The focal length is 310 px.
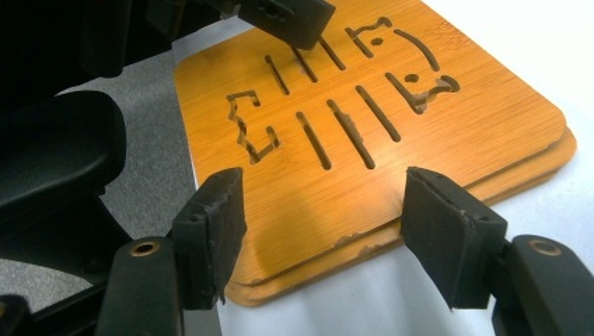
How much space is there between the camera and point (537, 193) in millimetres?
110

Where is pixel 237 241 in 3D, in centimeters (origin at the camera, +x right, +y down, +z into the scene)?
(-1.7, 2.1, 8.9)

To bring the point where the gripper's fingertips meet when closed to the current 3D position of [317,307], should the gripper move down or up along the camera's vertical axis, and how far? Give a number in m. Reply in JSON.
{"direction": "down", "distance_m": 0.042}

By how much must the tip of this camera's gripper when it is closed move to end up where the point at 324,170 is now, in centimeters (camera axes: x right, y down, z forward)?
(0.2, -0.6, 1.1)

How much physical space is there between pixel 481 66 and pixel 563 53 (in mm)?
43

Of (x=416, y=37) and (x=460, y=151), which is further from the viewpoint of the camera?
(x=416, y=37)

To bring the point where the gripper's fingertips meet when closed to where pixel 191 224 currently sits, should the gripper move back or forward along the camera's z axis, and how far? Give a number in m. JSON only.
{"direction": "back", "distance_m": 0.048}

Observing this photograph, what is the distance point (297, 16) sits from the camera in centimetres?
13.5

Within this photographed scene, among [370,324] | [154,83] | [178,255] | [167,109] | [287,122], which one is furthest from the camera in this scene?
[154,83]

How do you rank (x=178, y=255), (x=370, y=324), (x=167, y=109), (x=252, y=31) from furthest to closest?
(x=167, y=109) > (x=252, y=31) > (x=370, y=324) > (x=178, y=255)

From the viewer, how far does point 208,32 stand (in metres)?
0.213

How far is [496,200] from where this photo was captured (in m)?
0.110

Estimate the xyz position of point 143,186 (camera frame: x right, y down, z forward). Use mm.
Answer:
(-485, 59, 960)

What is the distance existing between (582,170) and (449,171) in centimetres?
4.8

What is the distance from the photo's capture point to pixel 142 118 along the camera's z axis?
1.141 m

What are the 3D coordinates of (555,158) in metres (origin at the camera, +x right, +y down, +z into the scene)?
(0.092, -0.003, 0.107)

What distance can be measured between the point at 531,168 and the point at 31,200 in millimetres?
262

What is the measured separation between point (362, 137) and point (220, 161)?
63mm

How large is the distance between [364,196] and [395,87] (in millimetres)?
56

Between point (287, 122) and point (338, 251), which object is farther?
point (287, 122)

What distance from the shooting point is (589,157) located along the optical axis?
11.2 centimetres

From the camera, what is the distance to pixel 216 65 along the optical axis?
0.568 feet

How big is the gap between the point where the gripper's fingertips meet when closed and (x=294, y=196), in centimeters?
1.3

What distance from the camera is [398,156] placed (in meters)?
0.119

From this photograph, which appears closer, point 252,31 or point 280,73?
point 280,73

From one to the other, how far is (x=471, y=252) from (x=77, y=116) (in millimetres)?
250

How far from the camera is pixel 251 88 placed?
0.156 metres
